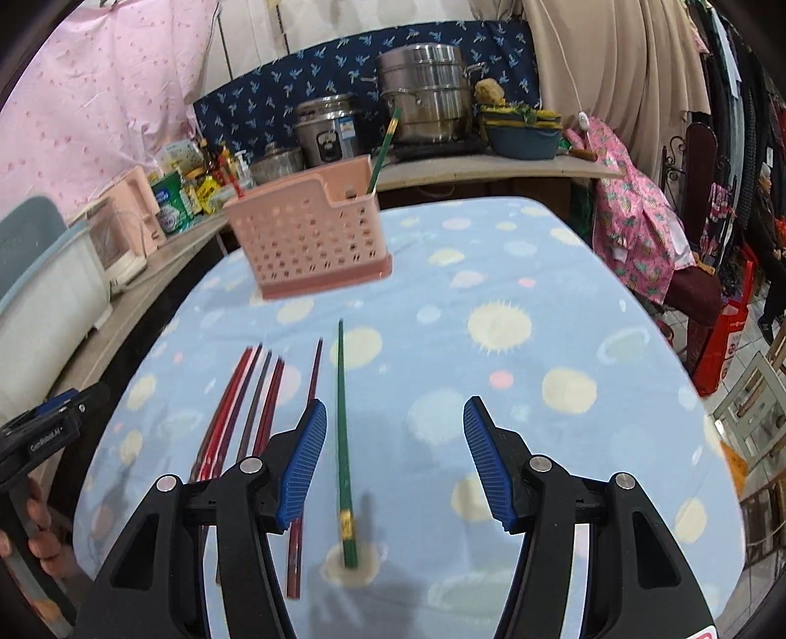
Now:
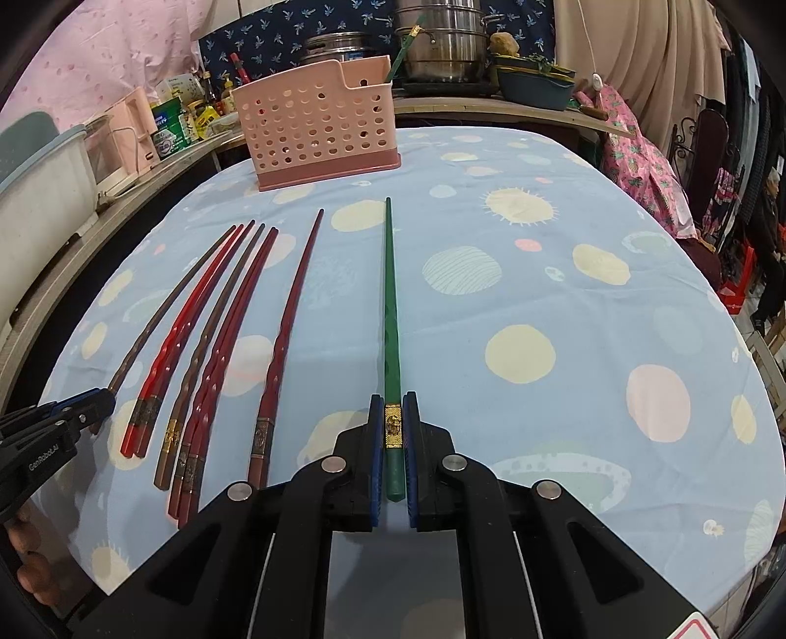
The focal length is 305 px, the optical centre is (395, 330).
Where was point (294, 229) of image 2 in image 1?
[298, 362]
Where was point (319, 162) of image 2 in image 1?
[314, 275]
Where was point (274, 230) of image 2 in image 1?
[280, 362]
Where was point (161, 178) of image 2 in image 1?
[170, 271]
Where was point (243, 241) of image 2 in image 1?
[254, 371]
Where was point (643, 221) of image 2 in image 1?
[624, 315]
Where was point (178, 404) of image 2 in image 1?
hidden
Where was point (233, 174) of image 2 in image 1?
[238, 266]
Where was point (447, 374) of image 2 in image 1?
[421, 515]
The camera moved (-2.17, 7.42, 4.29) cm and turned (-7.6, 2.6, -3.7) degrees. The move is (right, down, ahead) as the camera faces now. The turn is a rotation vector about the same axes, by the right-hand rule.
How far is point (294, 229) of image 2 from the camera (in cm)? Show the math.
In image 1: (298, 362)
Lens distortion: too large to triangulate
Depth: about 24.6 cm
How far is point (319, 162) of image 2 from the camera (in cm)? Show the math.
In image 1: (314, 275)
Lens distortion: too large to triangulate
Depth: about 31.3 cm
